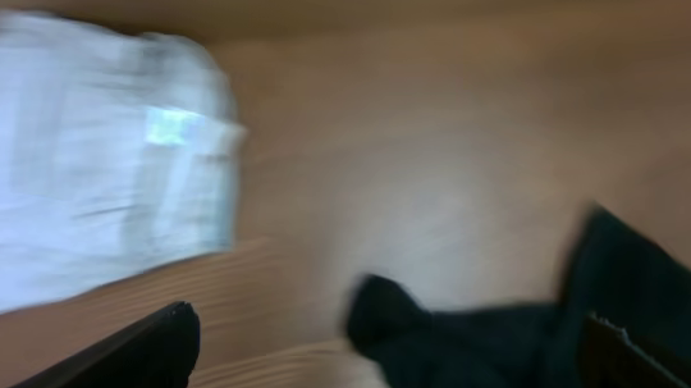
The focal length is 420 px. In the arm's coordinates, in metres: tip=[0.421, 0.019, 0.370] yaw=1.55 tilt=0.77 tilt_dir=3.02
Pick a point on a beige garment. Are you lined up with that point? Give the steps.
Beige garment: pixel (95, 138)
Spot straight below the gripper: (353, 315)
Gap right in the picture: about -0.259 m
Gap up in the picture: about 0.161 m
Picture right, in the arm's axes = (cos(yaw), sin(yaw)) = (cos(1.55), sin(1.55)) = (0.021, 1.000)
Picture up, in the arm's axes = (-sin(yaw), cos(yaw)) = (-1.000, 0.021)
Move = gap right * picture right + gap up * picture up = -0.259 * (0.021, 1.000) + 0.161 * (-1.000, 0.021) = (-0.166, -0.256) m
Goal = tip + move = (0.421, 0.019) + (-0.166, -0.256) = (0.255, -0.237) m
Length of the move = sqrt((-0.166)^2 + (-0.256)^2) = 0.305 m
Lined up (within 0.02 m)? 0.305 >= 0.02, so no
